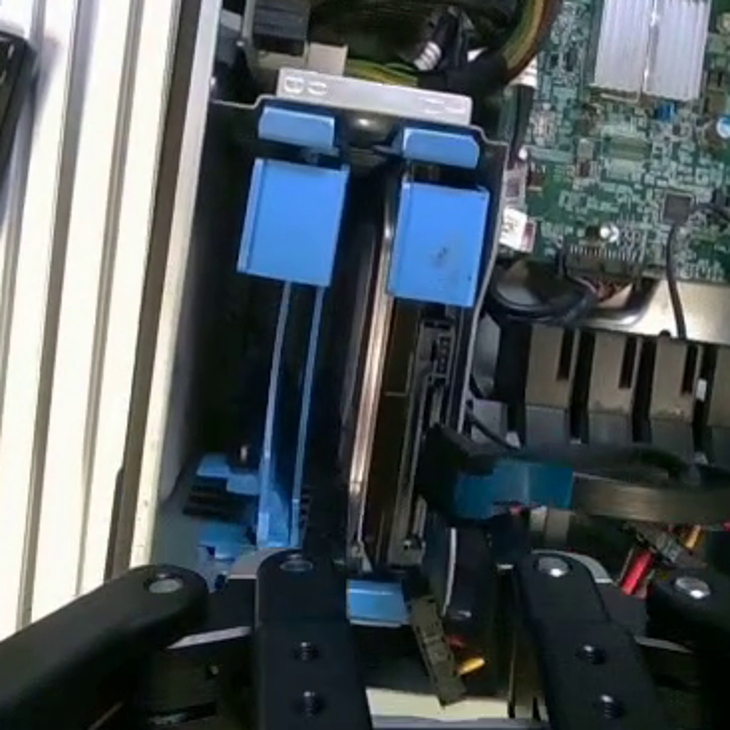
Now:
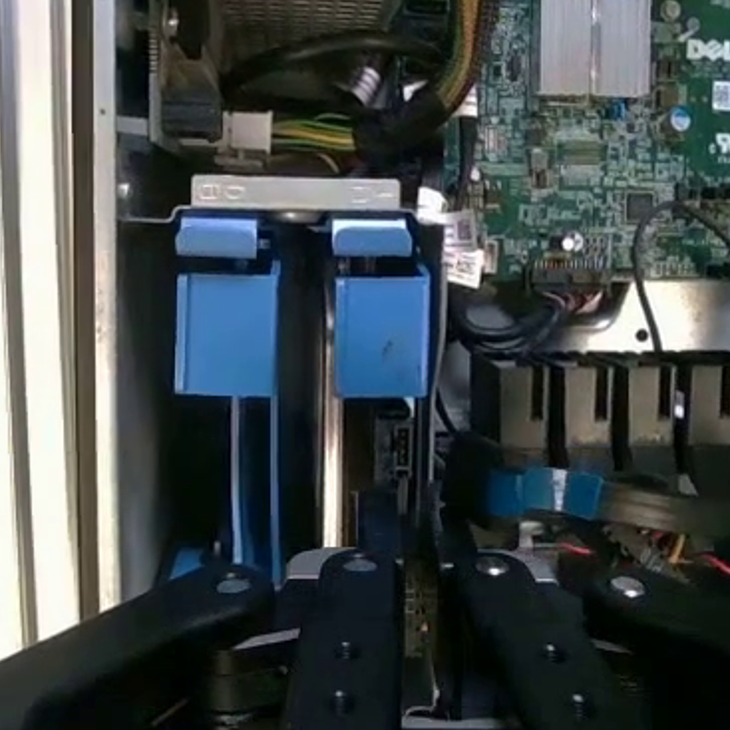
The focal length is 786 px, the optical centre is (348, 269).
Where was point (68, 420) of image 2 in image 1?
[98, 348]
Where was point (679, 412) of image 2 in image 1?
[701, 391]
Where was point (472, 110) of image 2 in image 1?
[531, 82]
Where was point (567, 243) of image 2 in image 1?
[604, 232]
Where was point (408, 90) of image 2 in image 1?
[473, 54]
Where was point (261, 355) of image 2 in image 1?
[323, 245]
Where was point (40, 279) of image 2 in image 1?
[90, 207]
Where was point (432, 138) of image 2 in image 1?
[489, 105]
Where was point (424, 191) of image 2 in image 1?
hidden
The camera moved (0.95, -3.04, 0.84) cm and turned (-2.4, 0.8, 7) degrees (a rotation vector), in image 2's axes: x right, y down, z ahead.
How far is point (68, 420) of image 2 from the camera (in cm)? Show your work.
Same point in image 1: (98, 348)
Lens distortion: small
Corrected for the turn = (98, 348) rotated by (2.4, -0.8, -7) degrees = (96, 346)
Parallax in y = 346 − 420 = -74 px
Pixels from centre = 346 − 269 = 77 px
Depth = (focal length × move down − pixels from centre × move ahead) / parallax = (786 × (-3.04) − 77 × 0.84) / (-74) = (-2389.44 − 64.68) / (-74) = -2454.12 / (-74) = 33.2 cm
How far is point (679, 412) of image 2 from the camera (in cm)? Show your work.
Same point in image 1: (701, 391)
Lens distortion: small
Corrected for the turn = (701, 391) rotated by (2.4, -0.8, -7) degrees = (696, 314)
Parallax in y = 314 − 412 = -98 px
Pixels from centre = 314 − 269 = 45 px
Depth = (focal length × move down − pixels from centre × move ahead) / parallax = (786 × (-3.04) − 45 × 0.84) / (-98) = (-2389.44 − 37.8) / (-98) = -2427.24 / (-98) = 24.8 cm
